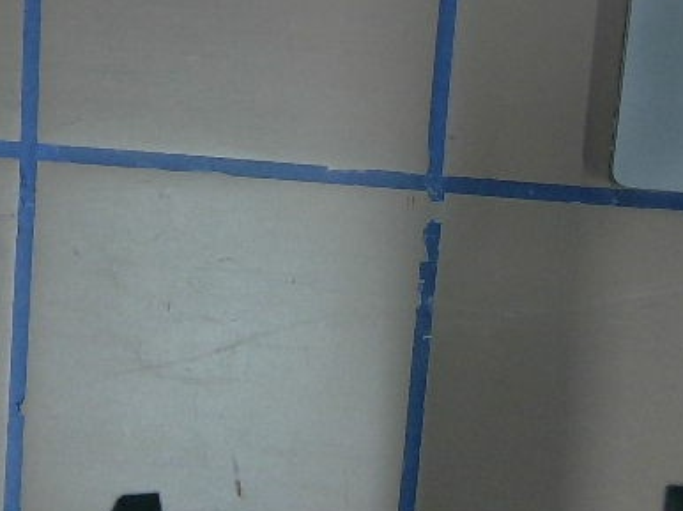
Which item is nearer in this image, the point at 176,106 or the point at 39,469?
the point at 176,106

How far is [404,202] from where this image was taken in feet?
1.574

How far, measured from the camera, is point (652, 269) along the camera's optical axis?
479 millimetres

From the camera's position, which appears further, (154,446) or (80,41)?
(154,446)

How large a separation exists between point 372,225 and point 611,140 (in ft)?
0.479

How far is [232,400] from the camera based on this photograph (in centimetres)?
50.2

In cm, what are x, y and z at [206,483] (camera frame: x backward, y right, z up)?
(-51.0, -8.3, -13.9)

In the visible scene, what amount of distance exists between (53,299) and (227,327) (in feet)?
0.348

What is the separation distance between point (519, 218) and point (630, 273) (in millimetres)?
72

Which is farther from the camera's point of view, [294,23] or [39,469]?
[39,469]

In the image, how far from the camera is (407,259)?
1.590ft

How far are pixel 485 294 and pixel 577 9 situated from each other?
0.172 meters

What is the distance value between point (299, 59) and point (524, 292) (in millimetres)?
190

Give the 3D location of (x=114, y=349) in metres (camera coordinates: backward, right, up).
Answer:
(-0.500, -0.137, -0.056)

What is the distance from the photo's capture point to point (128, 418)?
50.6 centimetres

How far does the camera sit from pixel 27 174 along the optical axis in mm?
487

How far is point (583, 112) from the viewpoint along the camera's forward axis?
1.534 ft

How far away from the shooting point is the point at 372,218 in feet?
1.581

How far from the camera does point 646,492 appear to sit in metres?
0.498

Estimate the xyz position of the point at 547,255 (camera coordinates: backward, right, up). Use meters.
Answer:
(-0.481, 0.121, 0.000)

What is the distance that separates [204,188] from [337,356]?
0.128m
